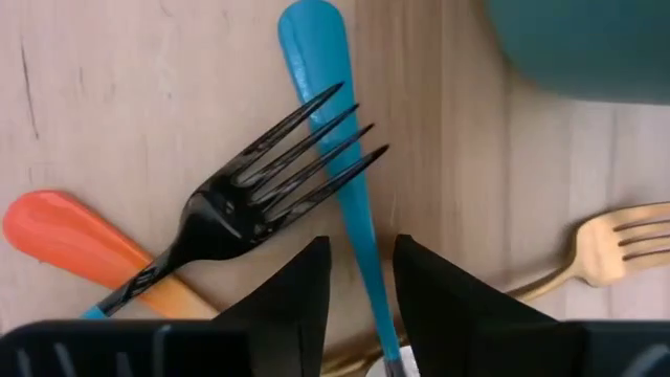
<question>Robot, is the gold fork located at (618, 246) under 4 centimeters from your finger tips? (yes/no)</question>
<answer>no</answer>
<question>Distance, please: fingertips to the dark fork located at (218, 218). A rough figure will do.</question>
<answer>about 5 centimeters</answer>
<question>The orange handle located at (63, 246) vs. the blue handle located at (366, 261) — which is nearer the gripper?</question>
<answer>the blue handle</answer>
